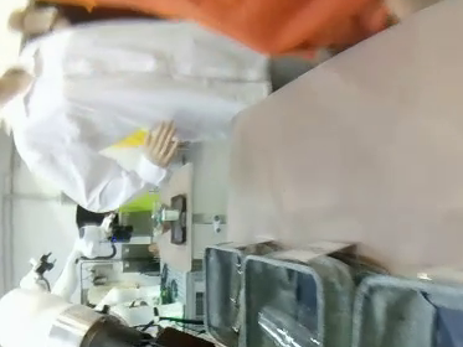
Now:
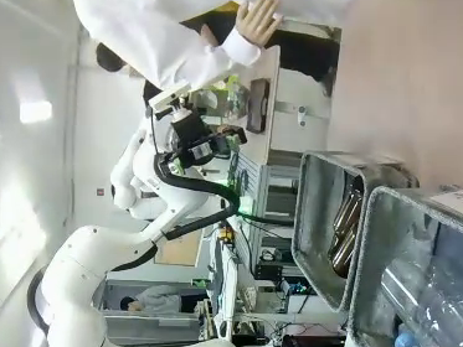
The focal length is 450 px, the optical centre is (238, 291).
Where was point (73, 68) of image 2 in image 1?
[8, 197]
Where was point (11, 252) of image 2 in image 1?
out of view
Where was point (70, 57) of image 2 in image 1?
[4, 187]
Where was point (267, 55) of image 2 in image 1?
[179, 173]
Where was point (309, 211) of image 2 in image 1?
[215, 293]
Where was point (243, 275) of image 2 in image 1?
out of view
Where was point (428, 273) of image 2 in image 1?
[296, 314]
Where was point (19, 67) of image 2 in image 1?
out of view
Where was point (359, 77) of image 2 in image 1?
[241, 180]
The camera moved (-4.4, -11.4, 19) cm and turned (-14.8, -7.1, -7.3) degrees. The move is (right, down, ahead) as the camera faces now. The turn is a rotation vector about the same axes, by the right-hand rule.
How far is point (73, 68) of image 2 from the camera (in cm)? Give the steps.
In image 1: (8, 197)
Lens distortion: too large to triangulate
Depth by eye ~ 453.2 cm
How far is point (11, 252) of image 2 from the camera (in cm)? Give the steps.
In image 1: out of view, so can't triangulate
Depth by eye ~ 334.8 cm
